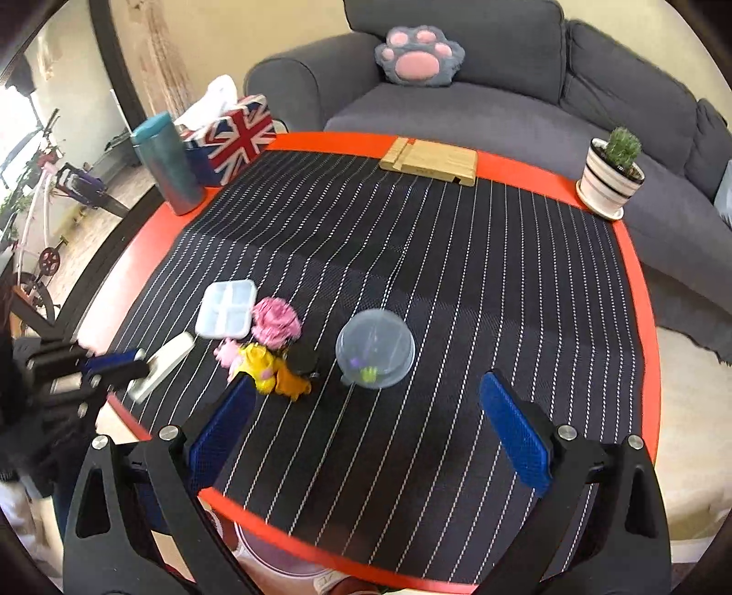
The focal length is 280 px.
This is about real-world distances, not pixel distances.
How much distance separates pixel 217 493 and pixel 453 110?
2.641ft

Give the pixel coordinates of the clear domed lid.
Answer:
[375,348]

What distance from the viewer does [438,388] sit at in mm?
200

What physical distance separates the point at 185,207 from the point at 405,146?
0.341 m

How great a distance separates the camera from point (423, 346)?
0.718ft

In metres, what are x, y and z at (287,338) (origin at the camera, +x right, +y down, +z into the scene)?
(-0.061, 0.033, 0.212)

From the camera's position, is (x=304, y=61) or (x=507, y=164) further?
(x=304, y=61)

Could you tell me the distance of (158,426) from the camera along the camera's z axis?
189mm

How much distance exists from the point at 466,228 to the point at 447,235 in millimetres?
26

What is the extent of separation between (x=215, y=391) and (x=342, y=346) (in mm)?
122

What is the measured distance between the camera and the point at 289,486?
16.5 cm

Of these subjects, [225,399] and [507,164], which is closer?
[225,399]

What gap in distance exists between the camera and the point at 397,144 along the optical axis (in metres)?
0.366

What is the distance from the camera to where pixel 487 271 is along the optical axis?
253 millimetres

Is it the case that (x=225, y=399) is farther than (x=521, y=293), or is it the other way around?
(x=521, y=293)

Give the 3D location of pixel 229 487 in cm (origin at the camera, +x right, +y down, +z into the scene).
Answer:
(-10.6, 14.8, 16.3)

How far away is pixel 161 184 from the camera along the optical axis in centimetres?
30.7

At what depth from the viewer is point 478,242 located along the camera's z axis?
273mm
